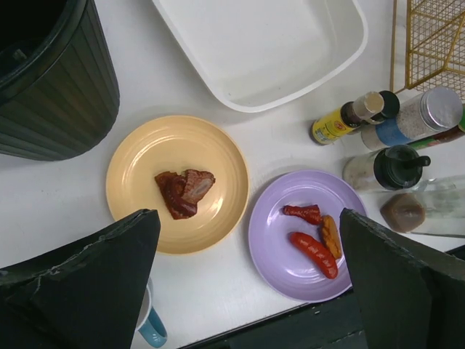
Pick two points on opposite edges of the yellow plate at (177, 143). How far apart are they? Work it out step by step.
Physical size ~ 19.9 cm
Opposite edges: (122, 141), (236, 224)
Size in the image = sqrt((236 - 122)**2 + (224 - 141)**2) = 141 px
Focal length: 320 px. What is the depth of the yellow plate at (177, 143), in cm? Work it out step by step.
Distance from the camera = focal length * physical size / size in the image = 320 * 19.9 / 141 = 45.2 cm
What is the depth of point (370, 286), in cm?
11.0
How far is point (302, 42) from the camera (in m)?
0.540
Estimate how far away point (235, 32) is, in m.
0.517
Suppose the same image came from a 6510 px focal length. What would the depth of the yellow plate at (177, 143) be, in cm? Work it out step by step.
Distance from the camera = focal length * physical size / size in the image = 6510 * 19.9 / 141 = 918.8 cm
